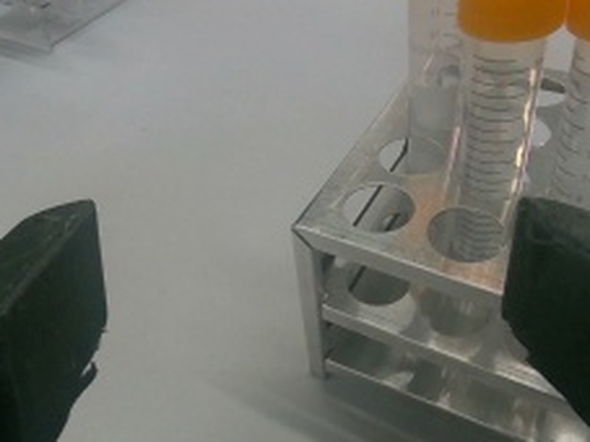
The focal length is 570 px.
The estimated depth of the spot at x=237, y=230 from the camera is 25.4 cm.
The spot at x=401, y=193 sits 15.7 cm from the camera.
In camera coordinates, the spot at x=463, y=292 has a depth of 13.4 cm.
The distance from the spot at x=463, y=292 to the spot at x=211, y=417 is 10.1 cm.
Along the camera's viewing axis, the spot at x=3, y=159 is 30.7 cm out.
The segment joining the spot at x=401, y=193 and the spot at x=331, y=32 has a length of 25.1 cm.
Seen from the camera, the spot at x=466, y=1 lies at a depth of 11.9 cm.
